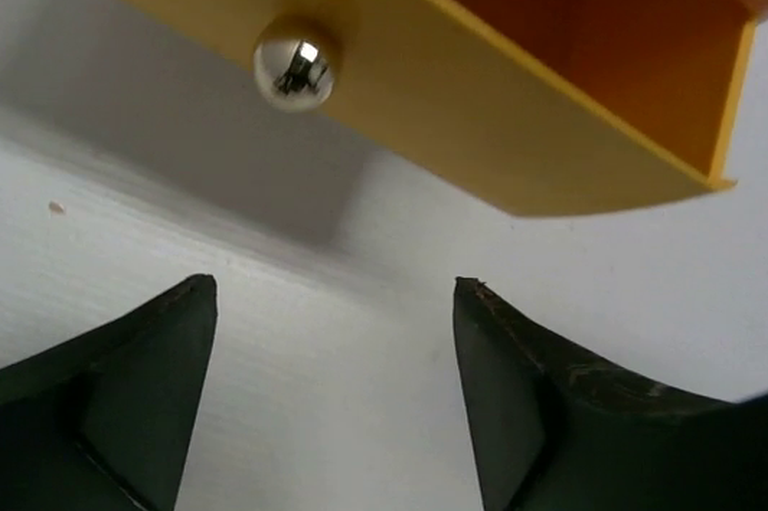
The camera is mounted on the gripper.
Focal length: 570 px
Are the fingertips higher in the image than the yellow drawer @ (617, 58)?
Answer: no
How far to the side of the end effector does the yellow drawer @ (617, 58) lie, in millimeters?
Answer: 98mm to the right
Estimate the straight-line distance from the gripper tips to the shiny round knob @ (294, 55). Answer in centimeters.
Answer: 6.0cm
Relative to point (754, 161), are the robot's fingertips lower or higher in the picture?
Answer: lower
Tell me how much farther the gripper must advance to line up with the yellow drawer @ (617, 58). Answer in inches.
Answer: 3.5in
